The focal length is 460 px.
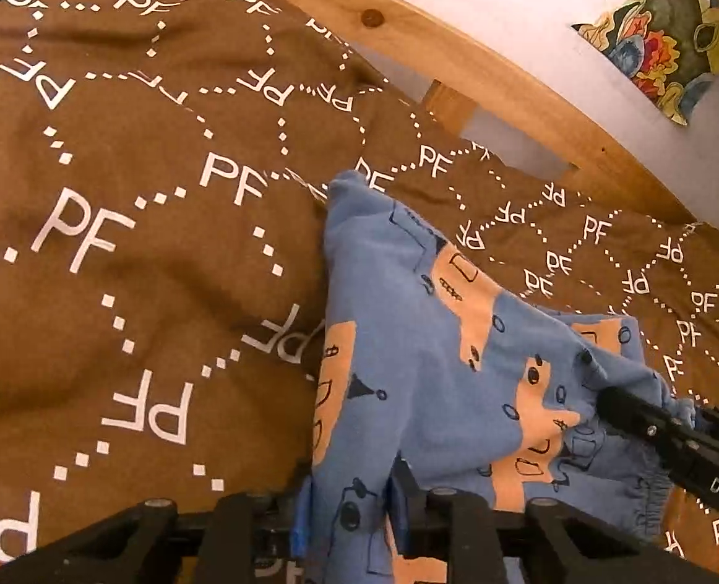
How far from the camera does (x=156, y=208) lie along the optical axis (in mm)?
162

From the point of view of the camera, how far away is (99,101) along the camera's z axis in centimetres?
15.9

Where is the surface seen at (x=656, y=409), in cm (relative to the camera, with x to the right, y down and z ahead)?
(14.8, 5.2, 18.8)

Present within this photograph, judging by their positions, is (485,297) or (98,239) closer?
(98,239)

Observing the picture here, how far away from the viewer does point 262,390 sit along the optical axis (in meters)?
0.183

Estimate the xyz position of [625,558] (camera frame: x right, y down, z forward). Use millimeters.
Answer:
(47, 44, 60)

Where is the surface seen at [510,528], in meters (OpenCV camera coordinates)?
(0.032, 0.049, 0.084)

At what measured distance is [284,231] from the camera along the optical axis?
205 millimetres

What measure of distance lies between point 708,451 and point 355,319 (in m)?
0.167

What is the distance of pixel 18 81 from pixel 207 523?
171 mm

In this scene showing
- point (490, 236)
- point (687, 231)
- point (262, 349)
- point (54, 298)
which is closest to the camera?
point (54, 298)

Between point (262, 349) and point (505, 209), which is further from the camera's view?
point (505, 209)

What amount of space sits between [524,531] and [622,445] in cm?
15.8

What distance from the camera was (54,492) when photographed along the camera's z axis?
0.363 feet

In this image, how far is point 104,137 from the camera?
6.09 inches

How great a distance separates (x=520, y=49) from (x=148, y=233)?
0.452m

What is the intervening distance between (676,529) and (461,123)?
1.312ft

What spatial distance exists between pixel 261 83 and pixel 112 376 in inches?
7.56

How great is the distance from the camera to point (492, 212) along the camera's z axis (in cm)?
39.4

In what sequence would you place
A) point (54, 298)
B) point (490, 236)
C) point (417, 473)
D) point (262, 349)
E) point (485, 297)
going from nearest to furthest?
point (54, 298) < point (417, 473) < point (262, 349) < point (485, 297) < point (490, 236)

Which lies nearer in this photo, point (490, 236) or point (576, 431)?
point (576, 431)

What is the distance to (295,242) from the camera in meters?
0.208

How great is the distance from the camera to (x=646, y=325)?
0.367m
